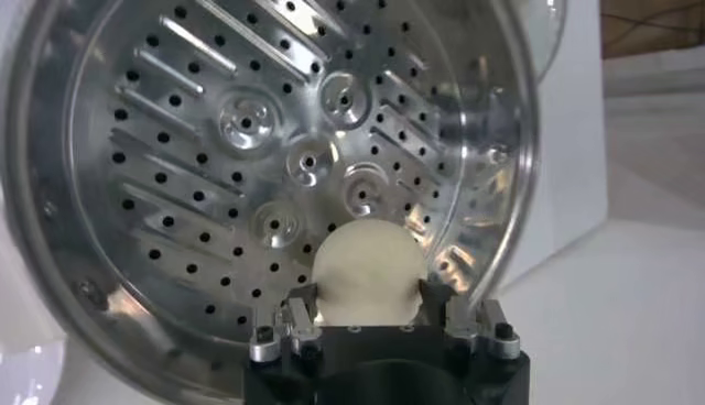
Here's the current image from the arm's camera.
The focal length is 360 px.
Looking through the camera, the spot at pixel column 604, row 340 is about 48.1 centimeters away.
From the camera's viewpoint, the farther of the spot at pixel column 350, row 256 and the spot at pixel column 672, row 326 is the spot at pixel column 672, row 326.
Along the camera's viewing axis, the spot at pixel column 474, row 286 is 28.7 centimeters out.
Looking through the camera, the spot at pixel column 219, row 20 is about 21.9 centimeters away.
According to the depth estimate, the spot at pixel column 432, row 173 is 30.6 centimeters from the camera.
